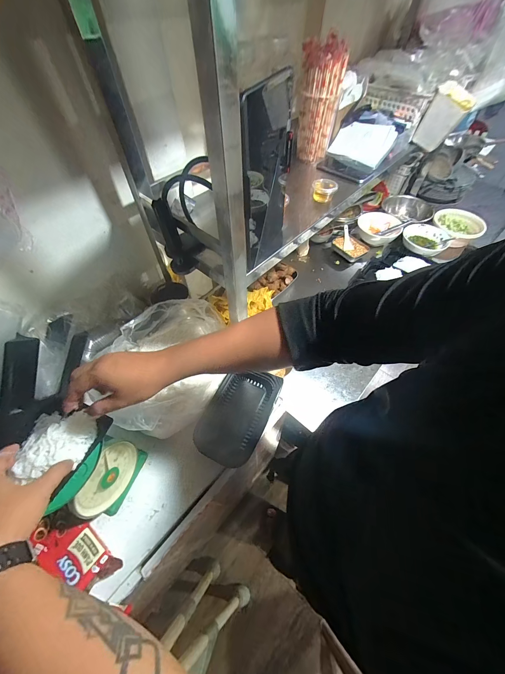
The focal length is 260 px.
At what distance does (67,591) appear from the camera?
241 mm

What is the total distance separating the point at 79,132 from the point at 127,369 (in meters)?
0.459

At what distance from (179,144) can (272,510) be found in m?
1.474

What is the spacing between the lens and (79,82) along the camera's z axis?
0.432 meters

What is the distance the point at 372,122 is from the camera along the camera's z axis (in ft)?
2.497

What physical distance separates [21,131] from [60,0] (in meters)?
0.197

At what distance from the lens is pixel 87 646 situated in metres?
0.208

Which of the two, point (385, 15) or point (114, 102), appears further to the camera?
point (385, 15)

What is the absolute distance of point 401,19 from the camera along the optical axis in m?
0.877

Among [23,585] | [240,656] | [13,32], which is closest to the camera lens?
[23,585]

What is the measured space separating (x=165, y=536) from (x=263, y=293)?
0.672 meters

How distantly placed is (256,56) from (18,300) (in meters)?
0.732

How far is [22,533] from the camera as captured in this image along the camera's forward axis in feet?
0.861

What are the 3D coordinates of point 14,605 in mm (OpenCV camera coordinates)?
(-200, 226, 217)

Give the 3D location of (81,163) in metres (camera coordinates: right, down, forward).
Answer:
(-0.333, -0.339, 0.503)

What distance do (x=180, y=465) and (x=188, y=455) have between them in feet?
0.084

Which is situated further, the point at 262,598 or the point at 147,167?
the point at 262,598

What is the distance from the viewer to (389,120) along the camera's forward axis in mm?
750

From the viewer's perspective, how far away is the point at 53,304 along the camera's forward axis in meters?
0.610

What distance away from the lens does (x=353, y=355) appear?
0.344 metres

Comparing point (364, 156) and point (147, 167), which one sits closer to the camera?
point (147, 167)

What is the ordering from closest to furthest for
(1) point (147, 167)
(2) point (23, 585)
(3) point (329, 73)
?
(2) point (23, 585)
(1) point (147, 167)
(3) point (329, 73)

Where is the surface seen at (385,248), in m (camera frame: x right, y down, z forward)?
(0.564, -0.377, 1.097)
